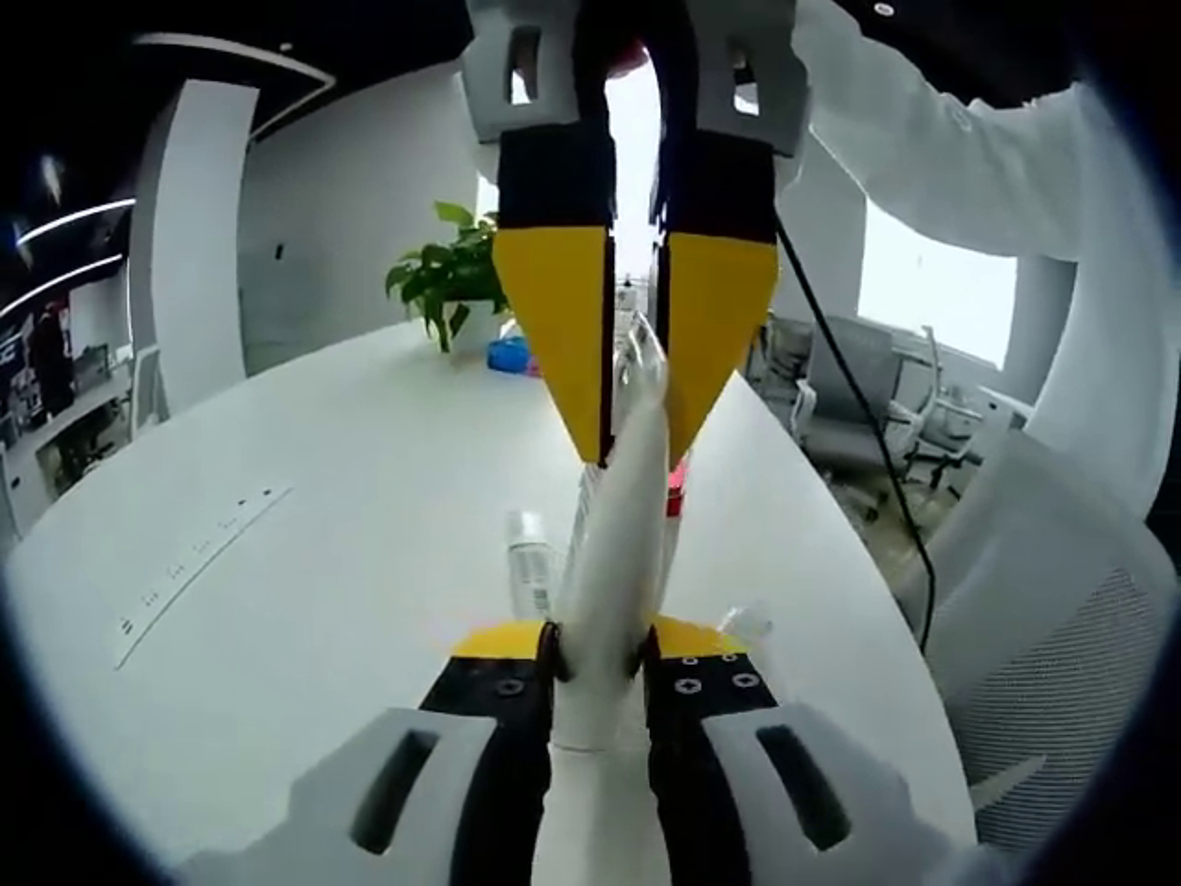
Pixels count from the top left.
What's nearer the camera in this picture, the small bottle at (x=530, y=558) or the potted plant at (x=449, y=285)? The small bottle
